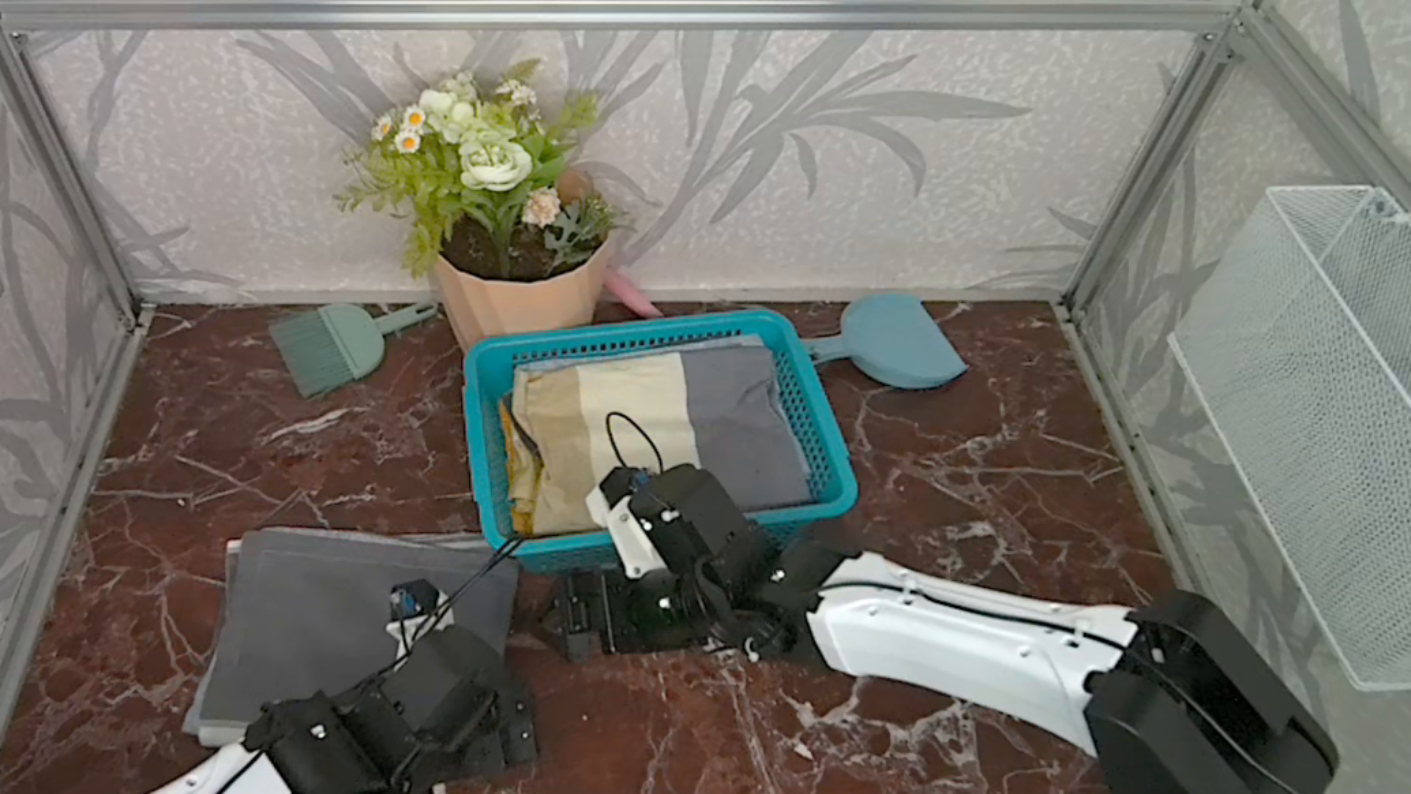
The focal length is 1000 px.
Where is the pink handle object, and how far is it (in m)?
(618, 283), 1.235 m
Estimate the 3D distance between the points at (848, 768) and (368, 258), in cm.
77.9
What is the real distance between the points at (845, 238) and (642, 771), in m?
0.68
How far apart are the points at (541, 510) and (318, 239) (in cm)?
47.8
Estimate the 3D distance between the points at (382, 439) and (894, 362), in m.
0.59
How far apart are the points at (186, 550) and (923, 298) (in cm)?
89.8
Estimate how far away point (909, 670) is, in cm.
57.7
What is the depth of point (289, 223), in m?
1.19
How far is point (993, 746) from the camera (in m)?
0.89
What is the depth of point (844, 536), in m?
1.05
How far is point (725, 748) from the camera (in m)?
0.89
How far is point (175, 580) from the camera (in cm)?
99.5
